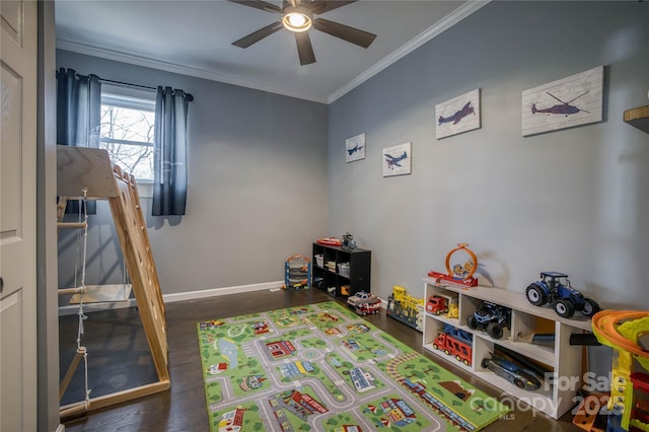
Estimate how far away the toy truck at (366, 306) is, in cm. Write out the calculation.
Edge pixels: (355, 309), (381, 304)
Physical size ~ 29.1 cm
Size in the image = sqrt((381 - 355)**2 + (309 - 304)**2) = 26 px
Focal length ~ 270 px
Distance = focal length * physical size / size in the image = 270 * 29.1 / 26 = 302.2 cm
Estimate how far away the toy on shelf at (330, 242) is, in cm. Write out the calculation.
Edge pixels: (316, 241), (341, 241)
Physical size ~ 34.7 cm
Size in the image = 341 - 316 = 25 px
Distance = focal length * physical size / size in the image = 270 * 34.7 / 25 = 374.8 cm
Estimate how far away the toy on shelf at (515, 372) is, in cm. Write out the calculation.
Edge pixels: (483, 358), (540, 387)
Physical size ~ 40.2 cm
Size in the image = sqrt((540 - 483)**2 + (387 - 358)**2) = 64 px
Distance = focal length * physical size / size in the image = 270 * 40.2 / 64 = 169.6 cm
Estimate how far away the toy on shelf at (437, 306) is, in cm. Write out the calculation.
Edge pixels: (425, 305), (448, 305)
Physical size ~ 18.7 cm
Size in the image = 448 - 425 = 23 px
Distance = focal length * physical size / size in the image = 270 * 18.7 / 23 = 219.5 cm
